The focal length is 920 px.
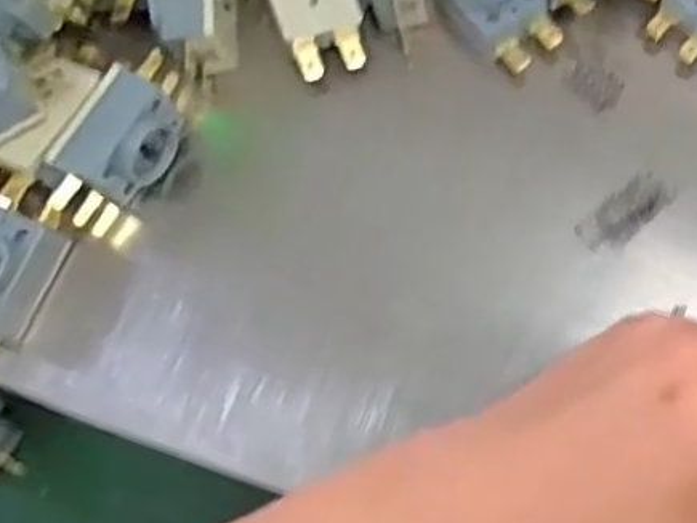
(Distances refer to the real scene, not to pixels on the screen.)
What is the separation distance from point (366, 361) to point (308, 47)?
0.356ft

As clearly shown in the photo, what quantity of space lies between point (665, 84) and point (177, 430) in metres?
0.199

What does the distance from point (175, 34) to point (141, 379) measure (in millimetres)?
111

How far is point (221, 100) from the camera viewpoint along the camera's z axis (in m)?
0.341

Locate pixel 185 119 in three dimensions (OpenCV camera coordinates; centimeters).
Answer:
(-5.4, -5.1, 34.2)

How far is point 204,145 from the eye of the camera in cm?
34.3

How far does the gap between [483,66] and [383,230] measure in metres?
0.069

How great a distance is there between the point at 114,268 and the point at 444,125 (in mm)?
117

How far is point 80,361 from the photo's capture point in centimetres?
32.0

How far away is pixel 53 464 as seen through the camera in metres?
0.336

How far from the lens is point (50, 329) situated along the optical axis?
1.071 ft

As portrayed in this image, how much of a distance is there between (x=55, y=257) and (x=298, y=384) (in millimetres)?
88

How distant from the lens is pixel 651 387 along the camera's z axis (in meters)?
0.209

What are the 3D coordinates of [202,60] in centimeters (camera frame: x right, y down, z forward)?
(-4.6, -6.8, 32.3)

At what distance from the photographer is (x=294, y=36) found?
319 millimetres

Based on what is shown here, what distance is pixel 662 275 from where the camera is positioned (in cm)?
28.7

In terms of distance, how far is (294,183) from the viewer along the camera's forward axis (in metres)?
0.329

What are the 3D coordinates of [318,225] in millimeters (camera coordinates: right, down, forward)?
(-8, -13, 323)
